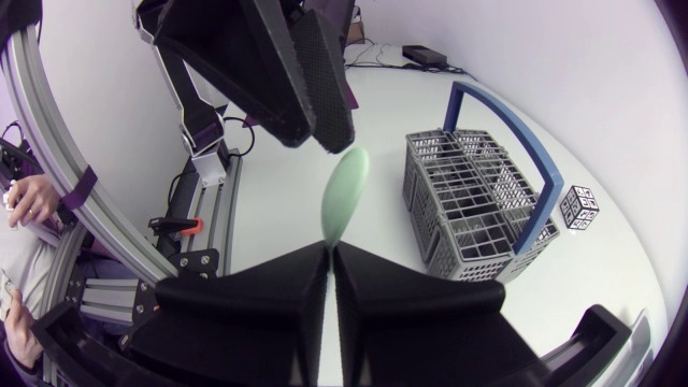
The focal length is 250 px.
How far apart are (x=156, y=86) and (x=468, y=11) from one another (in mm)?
1800

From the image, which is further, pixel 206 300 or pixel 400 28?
pixel 400 28

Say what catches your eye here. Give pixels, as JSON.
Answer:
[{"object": "spoon", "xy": [344, 196]}]

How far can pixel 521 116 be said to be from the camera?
1.963ft

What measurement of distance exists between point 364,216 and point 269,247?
6.42 inches

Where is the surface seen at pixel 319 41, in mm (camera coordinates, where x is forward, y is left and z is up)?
(116, 8, 75)

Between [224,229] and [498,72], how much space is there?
0.979 metres

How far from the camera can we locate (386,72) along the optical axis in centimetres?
92.4

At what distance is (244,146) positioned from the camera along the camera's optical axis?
0.600 m

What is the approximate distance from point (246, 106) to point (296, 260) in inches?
2.39

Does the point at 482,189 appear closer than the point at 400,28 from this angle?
Yes

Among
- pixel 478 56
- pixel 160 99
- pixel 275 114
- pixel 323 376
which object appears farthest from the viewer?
pixel 160 99

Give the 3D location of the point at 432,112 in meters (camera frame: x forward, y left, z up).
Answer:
(0.637, -0.280, 0.196)

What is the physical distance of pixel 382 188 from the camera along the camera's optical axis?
0.439 m

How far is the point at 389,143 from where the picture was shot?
0.542 meters

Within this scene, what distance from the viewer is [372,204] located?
41.5cm

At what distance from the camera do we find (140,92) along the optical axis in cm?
106.2

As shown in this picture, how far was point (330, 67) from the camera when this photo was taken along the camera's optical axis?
4.61 inches
